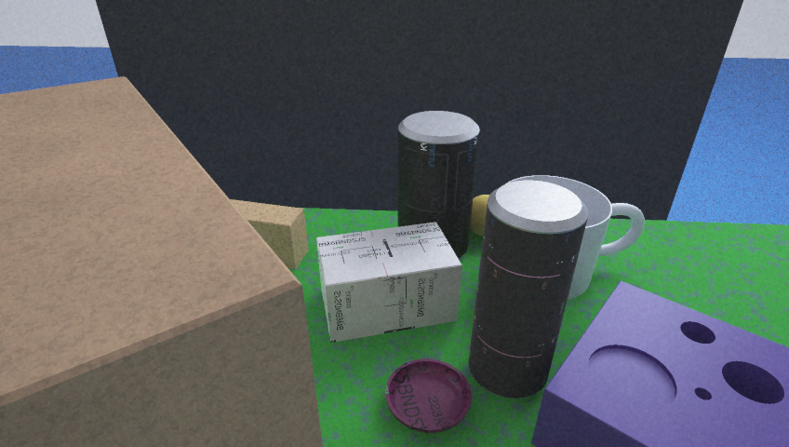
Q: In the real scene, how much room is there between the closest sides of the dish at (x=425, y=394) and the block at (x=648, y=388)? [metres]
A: roughly 0.039 m
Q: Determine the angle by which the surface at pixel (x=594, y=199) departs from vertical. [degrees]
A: roughly 1°
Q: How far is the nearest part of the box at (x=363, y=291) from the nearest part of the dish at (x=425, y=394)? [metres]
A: roughly 0.038 m
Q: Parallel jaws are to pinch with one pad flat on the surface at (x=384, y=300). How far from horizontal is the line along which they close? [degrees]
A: roughly 0°
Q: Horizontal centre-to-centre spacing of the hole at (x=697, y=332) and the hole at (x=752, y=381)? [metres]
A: roughly 0.039 m
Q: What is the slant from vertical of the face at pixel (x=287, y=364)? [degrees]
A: roughly 0°
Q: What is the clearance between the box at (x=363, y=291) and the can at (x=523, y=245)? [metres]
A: roughly 0.029 m
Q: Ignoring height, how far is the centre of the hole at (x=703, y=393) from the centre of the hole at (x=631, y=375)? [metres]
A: roughly 0.035 m
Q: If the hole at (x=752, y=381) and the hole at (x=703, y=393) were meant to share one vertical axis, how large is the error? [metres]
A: roughly 0.032 m
